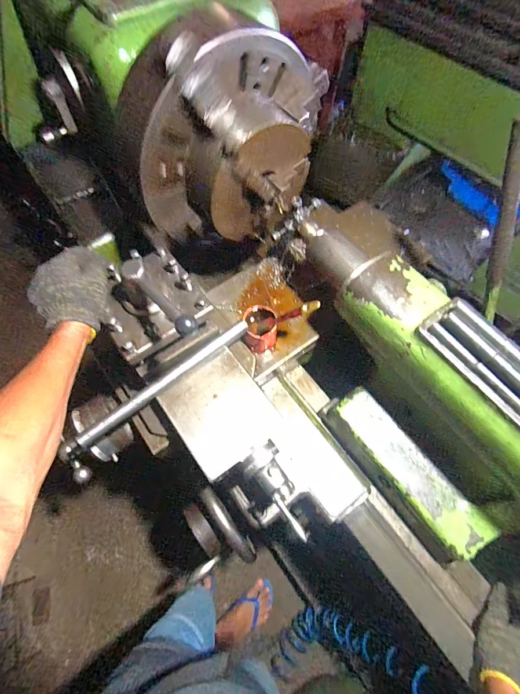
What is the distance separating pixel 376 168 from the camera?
1456 millimetres

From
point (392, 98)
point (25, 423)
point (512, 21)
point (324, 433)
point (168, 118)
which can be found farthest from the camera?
point (392, 98)

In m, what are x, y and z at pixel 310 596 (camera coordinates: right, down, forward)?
(0.161, 0.790, 1.061)

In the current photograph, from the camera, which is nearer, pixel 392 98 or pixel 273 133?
pixel 273 133

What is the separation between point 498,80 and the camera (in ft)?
3.65

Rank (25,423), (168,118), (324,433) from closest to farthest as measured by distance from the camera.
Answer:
(25,423), (168,118), (324,433)

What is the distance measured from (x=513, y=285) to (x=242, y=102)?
1210 millimetres

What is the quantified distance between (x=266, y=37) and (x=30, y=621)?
1652 millimetres

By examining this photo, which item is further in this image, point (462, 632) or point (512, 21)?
point (512, 21)

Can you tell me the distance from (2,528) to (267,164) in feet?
1.94

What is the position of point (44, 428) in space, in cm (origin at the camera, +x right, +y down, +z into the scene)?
(-19.4, 7.3, 30.2)

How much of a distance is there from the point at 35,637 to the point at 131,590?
295 mm

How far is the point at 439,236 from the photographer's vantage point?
5.143ft

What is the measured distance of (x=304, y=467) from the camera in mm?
584

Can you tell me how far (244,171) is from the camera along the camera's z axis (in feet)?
1.81

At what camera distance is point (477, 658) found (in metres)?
0.49

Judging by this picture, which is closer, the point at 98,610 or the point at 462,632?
the point at 462,632

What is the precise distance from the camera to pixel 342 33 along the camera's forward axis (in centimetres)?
150.9

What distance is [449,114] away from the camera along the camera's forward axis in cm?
126.6

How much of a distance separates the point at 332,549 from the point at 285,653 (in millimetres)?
372

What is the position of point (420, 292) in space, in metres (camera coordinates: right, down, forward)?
(0.223, -0.075, 0.464)

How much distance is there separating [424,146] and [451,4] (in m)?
0.43

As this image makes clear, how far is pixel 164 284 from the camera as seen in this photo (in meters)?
0.48
